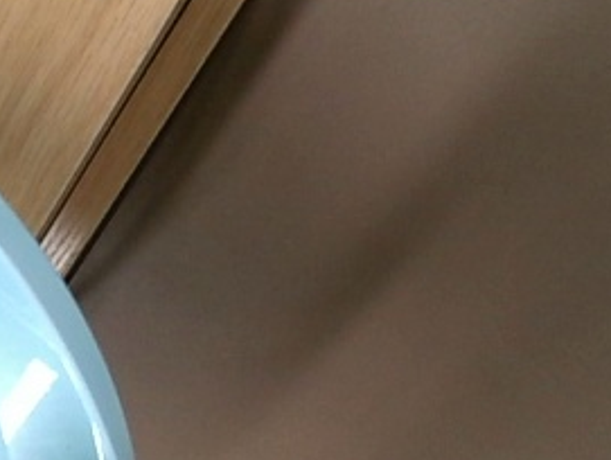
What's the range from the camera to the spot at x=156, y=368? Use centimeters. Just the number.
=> 47.1
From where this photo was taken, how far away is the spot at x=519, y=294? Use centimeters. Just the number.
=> 42.1
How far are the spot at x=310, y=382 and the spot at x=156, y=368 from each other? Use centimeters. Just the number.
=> 8.4
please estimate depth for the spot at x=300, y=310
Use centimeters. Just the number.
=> 44.3
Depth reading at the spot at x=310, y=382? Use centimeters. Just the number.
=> 46.0
